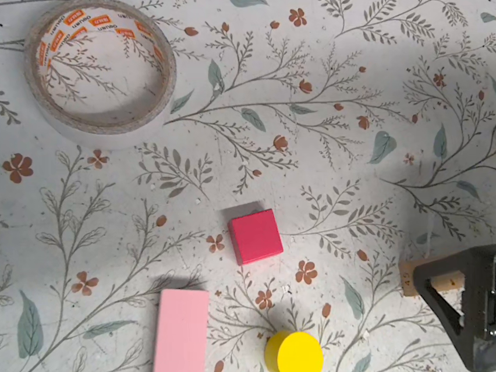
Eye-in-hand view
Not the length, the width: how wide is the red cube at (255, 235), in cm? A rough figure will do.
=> Maybe 3 cm.
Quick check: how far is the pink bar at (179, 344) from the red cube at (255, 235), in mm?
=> Somewhere around 79 mm.
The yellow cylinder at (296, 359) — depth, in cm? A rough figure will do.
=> 24 cm or so.
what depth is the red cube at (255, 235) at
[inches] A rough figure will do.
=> Approximately 10 in.
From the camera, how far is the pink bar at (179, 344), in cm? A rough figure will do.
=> Estimated at 24 cm.
